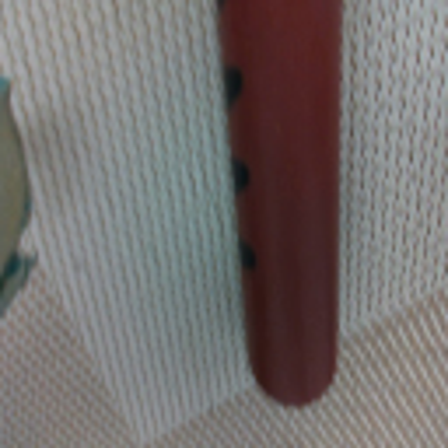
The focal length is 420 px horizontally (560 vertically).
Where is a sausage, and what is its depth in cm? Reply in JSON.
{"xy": [285, 194], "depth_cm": 7.0}
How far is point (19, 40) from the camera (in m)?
0.081
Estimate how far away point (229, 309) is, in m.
0.103
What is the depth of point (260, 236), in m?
0.075
